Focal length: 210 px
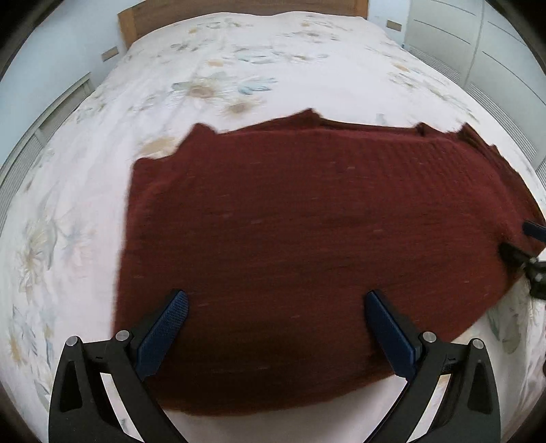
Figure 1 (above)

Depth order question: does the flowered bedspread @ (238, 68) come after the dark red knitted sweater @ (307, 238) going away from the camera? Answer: yes
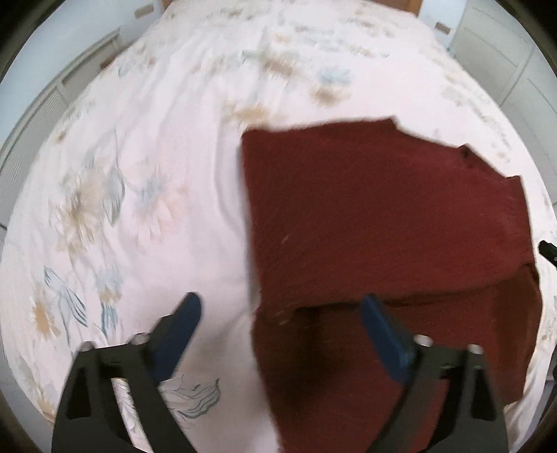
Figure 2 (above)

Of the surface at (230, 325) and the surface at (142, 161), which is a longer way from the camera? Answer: the surface at (142, 161)
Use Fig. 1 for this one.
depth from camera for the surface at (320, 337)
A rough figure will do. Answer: about 10 centimetres
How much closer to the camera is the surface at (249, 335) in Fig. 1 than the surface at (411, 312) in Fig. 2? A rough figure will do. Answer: 4 centimetres
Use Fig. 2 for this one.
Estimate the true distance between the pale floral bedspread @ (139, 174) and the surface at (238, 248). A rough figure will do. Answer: about 15 centimetres
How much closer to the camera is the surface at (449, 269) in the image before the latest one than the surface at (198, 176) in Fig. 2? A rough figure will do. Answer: 7 centimetres
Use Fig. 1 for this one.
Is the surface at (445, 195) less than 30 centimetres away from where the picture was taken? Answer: yes
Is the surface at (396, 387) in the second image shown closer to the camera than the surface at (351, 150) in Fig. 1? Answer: yes
